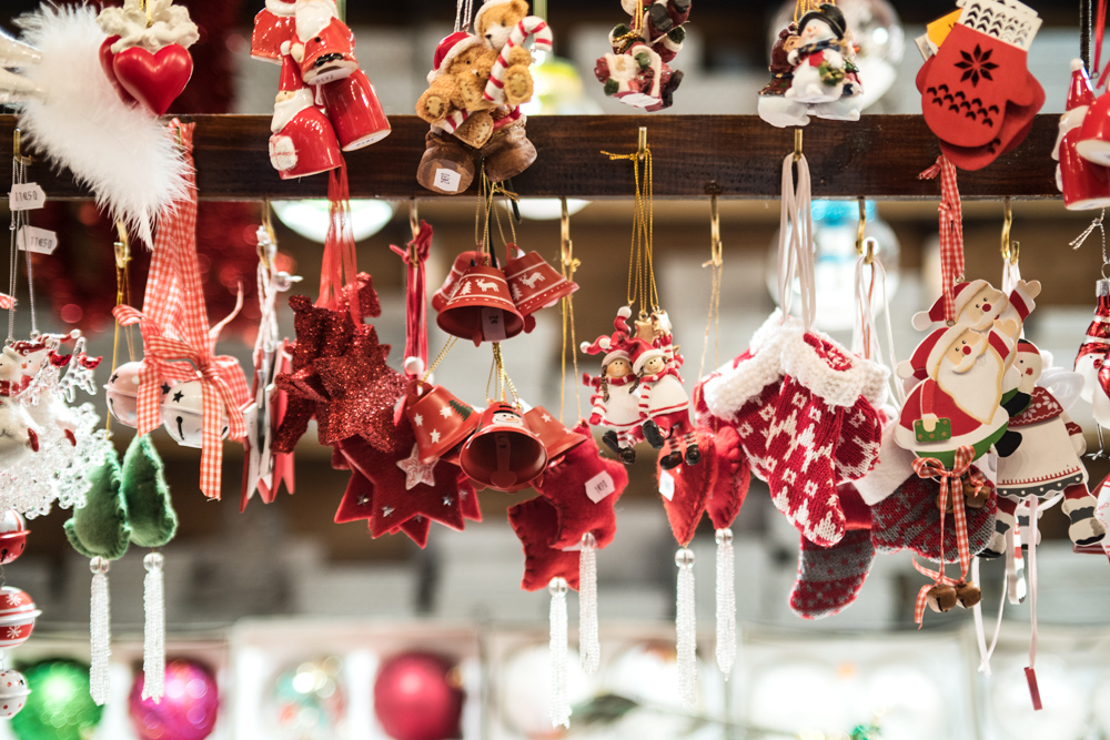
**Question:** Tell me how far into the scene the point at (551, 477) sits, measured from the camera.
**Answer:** approximately 66.0 cm

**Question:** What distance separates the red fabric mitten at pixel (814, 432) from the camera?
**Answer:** approximately 62.8 cm

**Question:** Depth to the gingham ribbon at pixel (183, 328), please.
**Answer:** approximately 65.8 cm

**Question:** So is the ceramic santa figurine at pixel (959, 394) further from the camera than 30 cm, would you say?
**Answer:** yes

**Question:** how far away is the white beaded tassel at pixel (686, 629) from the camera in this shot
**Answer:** approximately 65.8 cm

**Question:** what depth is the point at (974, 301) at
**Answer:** approximately 63.2 cm

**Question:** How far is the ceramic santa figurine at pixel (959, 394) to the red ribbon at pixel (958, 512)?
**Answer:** approximately 5.7 cm

